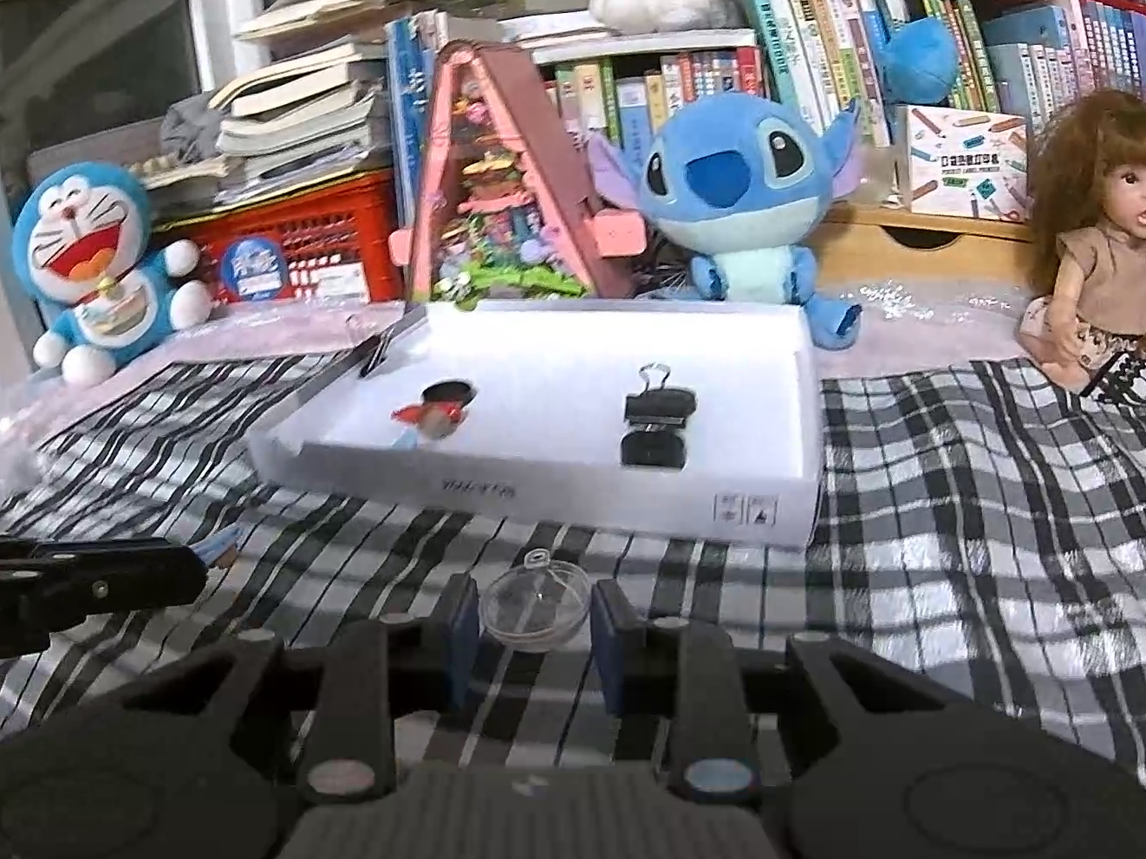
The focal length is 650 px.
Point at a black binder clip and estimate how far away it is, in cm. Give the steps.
Pixel: (658, 413)
Edge pixels: (624, 413), (688, 419)
Span in the image = sqrt((688 - 624)^2 + (419 - 413)^2) = 64 px
True span: about 3.5 cm
Distance = focal length * true span / span in the image = 650 * 3.5 / 64 = 35.5 cm
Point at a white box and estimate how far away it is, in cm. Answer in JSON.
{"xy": [551, 370], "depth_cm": 43.5}
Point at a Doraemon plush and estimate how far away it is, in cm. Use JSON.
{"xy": [80, 237], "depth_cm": 53.2}
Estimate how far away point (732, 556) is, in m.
0.256
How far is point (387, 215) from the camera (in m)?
0.605
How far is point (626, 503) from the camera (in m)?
0.272
